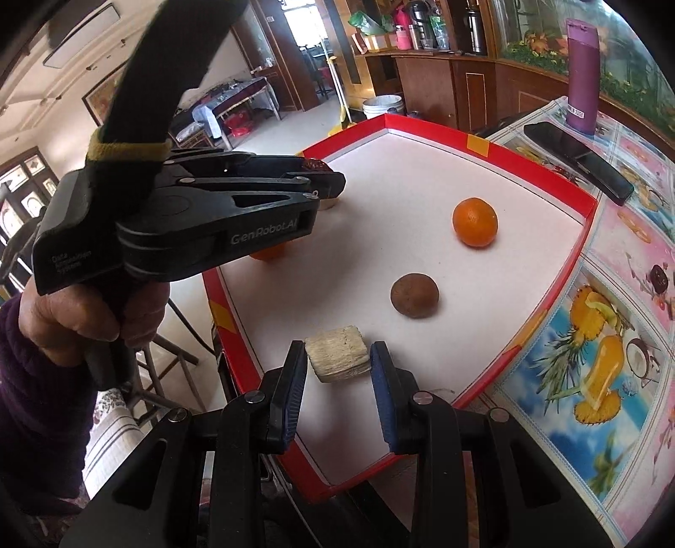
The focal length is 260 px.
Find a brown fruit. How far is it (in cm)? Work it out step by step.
Location: (413, 291)
Endpoints: (414, 273), (414, 318)
Span in pixels = 318 - 273 = 45 px
Actual span ≈ 2.3 cm
Depth = focal length · actual span / span in pixels = 260 · 2.3 / 45 = 13.3 cm
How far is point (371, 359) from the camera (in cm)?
11.3
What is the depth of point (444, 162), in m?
0.219
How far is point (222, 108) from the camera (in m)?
2.473
